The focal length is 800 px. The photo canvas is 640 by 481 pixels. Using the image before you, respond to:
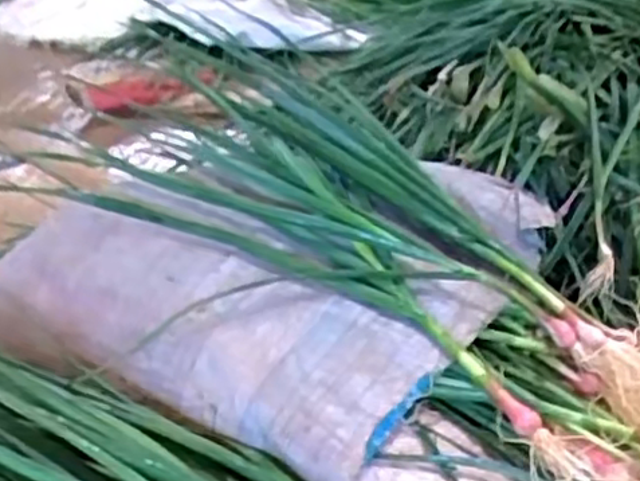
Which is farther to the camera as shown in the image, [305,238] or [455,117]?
[455,117]

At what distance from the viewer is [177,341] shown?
59.4 centimetres

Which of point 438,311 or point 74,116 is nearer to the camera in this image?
point 438,311

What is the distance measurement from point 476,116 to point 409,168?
14.4 cm

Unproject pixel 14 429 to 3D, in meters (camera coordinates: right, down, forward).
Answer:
(-0.191, 0.119, 0.524)

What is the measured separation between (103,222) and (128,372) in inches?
5.06

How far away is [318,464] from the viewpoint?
1.681 feet

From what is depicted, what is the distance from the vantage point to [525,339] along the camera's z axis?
1.935 feet

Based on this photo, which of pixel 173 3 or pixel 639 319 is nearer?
pixel 639 319

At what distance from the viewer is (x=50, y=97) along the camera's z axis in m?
1.399

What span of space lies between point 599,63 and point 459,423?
0.430 metres

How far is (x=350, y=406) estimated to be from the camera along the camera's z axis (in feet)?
1.755

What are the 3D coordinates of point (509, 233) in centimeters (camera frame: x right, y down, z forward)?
(16.9, -0.7, 70.4)

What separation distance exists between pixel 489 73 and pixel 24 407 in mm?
538

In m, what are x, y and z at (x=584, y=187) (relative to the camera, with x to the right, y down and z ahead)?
(0.256, -0.052, 0.756)

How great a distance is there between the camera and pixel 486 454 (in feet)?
1.705

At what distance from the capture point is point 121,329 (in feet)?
2.049

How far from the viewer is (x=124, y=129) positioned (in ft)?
4.464

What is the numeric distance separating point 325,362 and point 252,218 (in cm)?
14.4

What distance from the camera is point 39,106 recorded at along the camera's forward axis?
134.0 centimetres

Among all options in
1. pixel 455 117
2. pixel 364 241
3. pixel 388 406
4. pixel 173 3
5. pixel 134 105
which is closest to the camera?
pixel 388 406

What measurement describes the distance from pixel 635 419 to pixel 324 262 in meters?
0.265

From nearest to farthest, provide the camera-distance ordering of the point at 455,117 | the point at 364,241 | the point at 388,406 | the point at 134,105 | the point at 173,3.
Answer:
the point at 388,406 < the point at 364,241 < the point at 455,117 < the point at 134,105 < the point at 173,3
